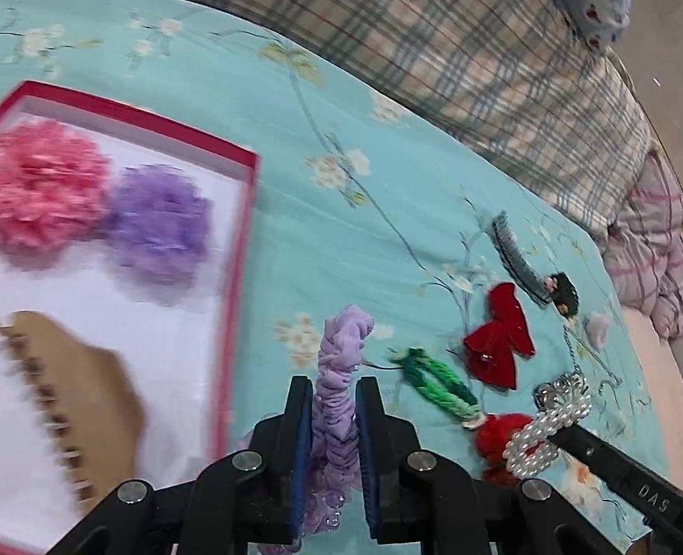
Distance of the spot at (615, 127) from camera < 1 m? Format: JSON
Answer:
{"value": true}
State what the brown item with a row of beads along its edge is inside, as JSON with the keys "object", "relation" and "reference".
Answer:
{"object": "brown beaded item", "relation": "in", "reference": "red-rimmed box"}
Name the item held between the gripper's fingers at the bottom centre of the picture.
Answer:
lilac gathered hair tie
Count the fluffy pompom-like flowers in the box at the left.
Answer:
There are two fluffy pompom-like flowers in the box.
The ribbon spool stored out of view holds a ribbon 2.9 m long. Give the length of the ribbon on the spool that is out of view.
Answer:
The ribbon on the spool is 2.9 m long.
